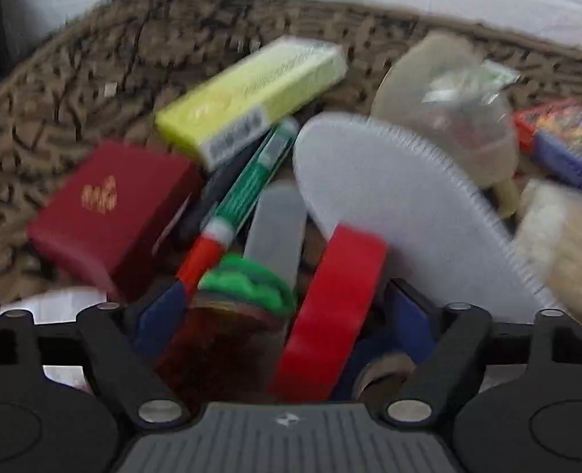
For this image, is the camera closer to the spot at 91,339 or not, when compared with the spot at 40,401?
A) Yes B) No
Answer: B
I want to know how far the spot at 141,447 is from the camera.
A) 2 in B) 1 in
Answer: A
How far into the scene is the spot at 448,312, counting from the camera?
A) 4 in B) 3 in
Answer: A
